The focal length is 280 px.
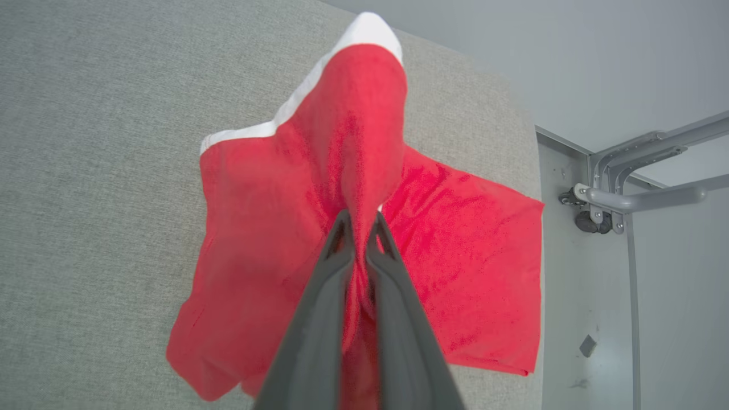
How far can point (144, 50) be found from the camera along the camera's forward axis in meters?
0.22

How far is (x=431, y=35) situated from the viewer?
22.41 inches

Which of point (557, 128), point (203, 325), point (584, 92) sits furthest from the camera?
point (557, 128)

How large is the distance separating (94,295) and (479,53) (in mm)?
698

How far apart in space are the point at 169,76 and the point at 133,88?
2.7cm

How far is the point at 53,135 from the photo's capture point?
183 millimetres

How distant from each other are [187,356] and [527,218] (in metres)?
0.29

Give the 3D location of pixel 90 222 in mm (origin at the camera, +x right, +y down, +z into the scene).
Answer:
(-179, 14, 177)

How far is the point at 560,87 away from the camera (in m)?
0.62

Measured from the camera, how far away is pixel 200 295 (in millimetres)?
176

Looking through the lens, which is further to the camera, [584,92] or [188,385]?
[584,92]

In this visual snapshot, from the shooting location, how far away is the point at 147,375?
16.9 centimetres

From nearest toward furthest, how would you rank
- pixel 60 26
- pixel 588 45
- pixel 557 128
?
pixel 60 26
pixel 588 45
pixel 557 128

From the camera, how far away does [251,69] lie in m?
0.24

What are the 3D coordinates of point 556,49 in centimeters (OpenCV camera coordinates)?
(39.0, -30.5, 54.8)

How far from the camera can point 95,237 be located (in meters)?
0.18

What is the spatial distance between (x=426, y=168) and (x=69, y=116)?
26.7 centimetres

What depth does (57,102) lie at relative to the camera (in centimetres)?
18.9

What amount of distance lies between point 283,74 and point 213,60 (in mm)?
57

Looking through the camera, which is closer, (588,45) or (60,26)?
(60,26)

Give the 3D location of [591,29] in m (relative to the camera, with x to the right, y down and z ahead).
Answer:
(0.423, -0.318, 0.494)

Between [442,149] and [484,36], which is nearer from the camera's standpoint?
[442,149]

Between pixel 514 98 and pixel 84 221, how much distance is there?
1.443 feet
